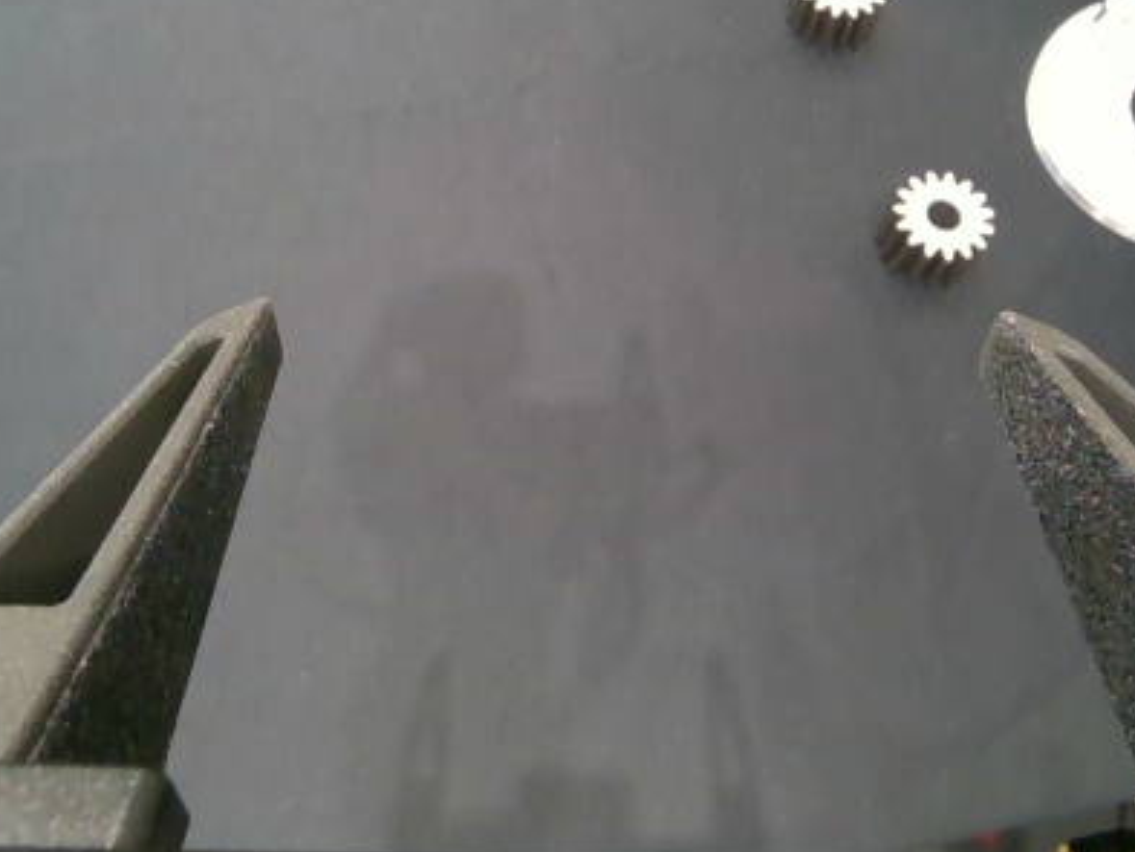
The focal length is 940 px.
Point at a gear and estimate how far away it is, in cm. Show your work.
Location: (937, 232)
Edges: (893, 269), (972, 189)
Apparent size = sqrt((972 - 893)^2 + (269 - 189)^2) = 112 px
True size: about 4.6 cm
Distance = focal length * true size / apparent size = 940 * 4.6 / 112 = 38.6 cm
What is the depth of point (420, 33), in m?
0.455
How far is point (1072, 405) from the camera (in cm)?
10.3
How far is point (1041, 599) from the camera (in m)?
0.362
